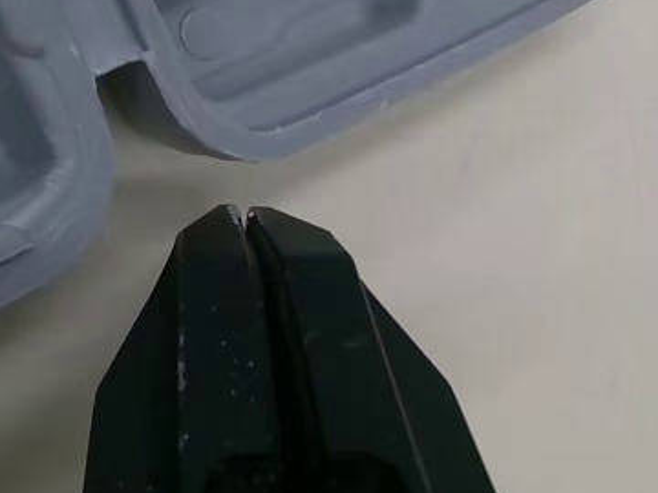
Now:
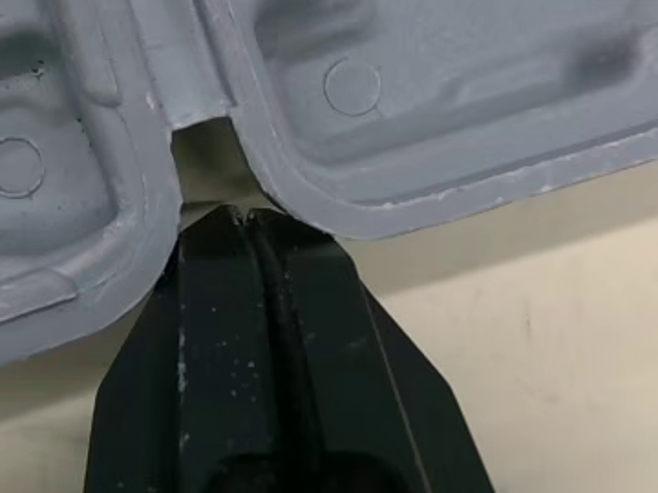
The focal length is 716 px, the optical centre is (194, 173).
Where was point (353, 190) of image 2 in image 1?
moved
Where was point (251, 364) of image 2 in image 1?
on the gripper
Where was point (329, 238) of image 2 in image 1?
on the gripper
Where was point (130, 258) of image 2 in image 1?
moved
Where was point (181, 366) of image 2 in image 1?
on the gripper
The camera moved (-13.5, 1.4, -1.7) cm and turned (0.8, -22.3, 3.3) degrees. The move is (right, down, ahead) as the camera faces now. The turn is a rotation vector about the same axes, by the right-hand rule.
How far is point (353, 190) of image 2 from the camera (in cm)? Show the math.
Same point in image 1: it moved, so can't triangulate
Estimated depth ≈ 8.3 cm
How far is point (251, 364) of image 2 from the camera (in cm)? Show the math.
Same point in image 1: it moves with the camera, so can't triangulate
Estimated depth ≈ 6.5 cm
